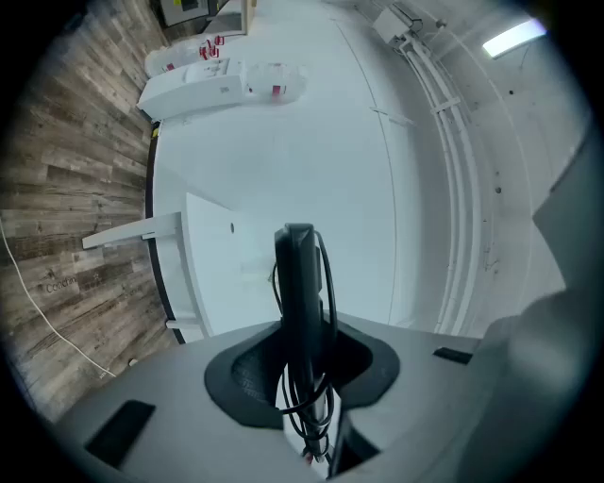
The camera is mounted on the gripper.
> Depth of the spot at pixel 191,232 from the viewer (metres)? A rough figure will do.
about 0.37 metres
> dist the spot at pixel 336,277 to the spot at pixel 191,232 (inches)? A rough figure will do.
about 45 inches
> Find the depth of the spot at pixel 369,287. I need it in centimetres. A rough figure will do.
about 136 centimetres
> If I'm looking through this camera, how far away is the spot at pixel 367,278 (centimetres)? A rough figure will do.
about 134 centimetres
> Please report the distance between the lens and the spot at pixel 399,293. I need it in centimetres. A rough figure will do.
about 152 centimetres
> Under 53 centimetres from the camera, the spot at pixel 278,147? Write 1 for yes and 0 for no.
0
